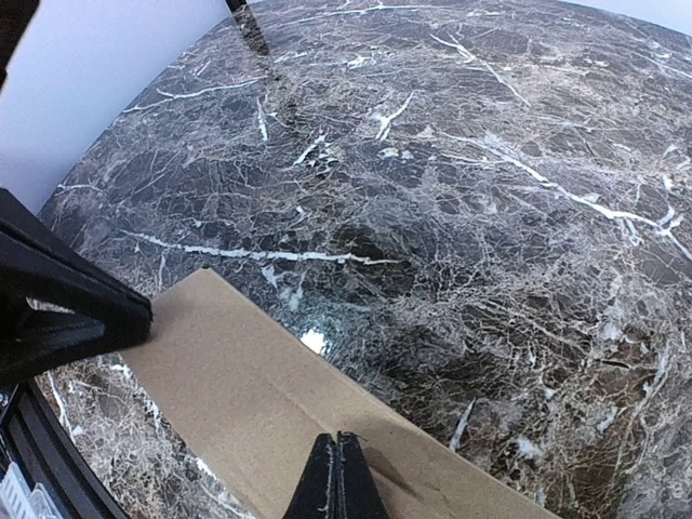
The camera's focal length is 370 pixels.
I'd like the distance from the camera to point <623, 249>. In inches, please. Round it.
around 7 inches

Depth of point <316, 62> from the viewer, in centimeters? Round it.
around 39 centimeters

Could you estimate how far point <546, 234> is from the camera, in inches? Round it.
around 8 inches

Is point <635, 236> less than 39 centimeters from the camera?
yes

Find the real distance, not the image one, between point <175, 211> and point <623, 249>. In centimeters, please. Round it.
around 36 centimeters

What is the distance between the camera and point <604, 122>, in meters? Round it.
around 0.24 meters

